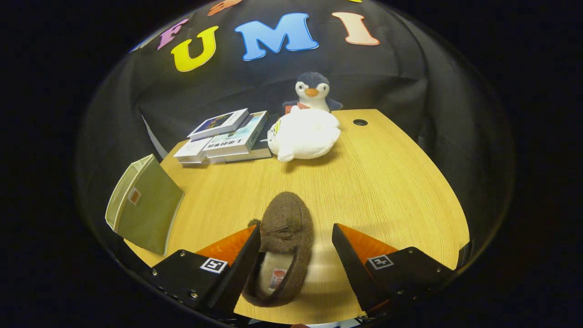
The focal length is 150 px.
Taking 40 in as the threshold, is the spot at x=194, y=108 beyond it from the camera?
No
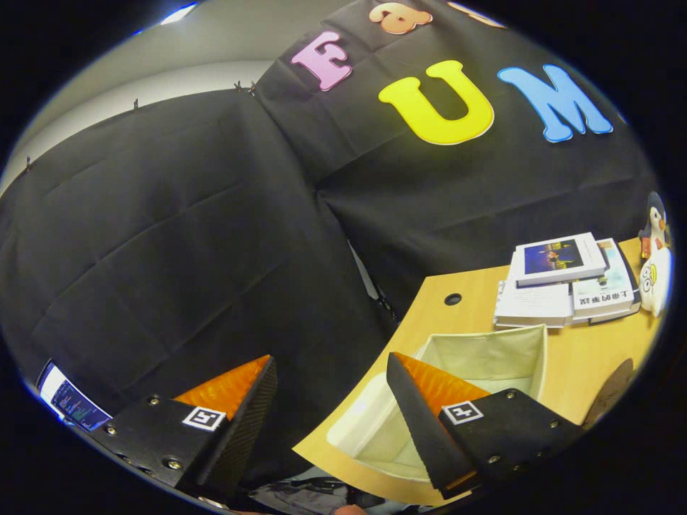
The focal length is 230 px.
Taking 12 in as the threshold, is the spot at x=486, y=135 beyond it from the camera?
Yes
